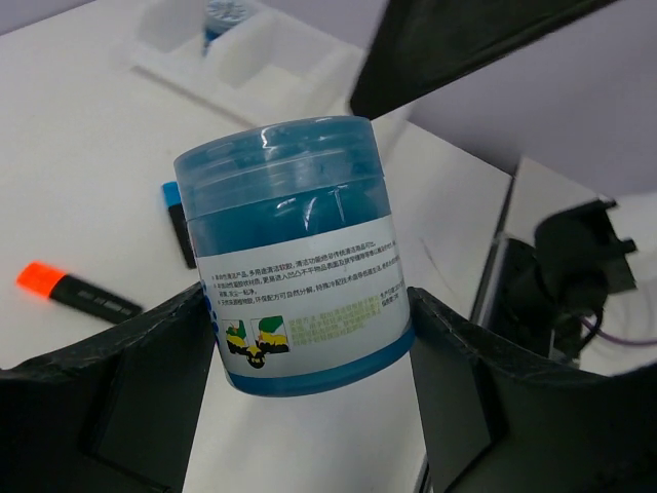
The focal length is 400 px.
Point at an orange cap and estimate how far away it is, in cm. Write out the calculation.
Pixel: (39, 277)
Edge pixels: (23, 271), (54, 284)
Size in the image = sqrt((54 - 23)^2 + (284 - 271)^2) = 34 px
True size ≈ 3.0 cm
Distance = focal length * true size / size in the image = 400 * 3.0 / 34 = 35.3 cm
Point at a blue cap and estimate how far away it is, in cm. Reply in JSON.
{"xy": [169, 189], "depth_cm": 43.4}
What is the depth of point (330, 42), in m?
0.571
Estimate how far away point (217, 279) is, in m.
0.112
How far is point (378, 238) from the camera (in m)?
0.113
